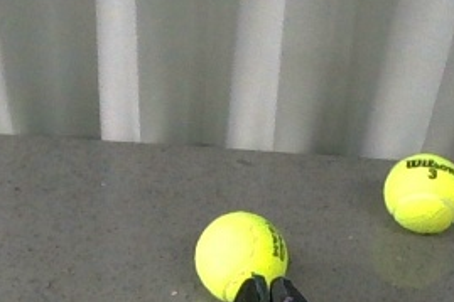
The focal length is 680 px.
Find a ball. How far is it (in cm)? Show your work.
Position in the image: (426, 194)
Edge pixels: (425, 154), (425, 233)
Apparent size = 233 - 154 = 79 px
Actual size ~ 6.7 cm
Distance = focal length * actual size / apparent size = 680 * 6.7 / 79 = 57.7 cm
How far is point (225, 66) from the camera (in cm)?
66.3
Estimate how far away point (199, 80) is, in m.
0.679
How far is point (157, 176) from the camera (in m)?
0.642
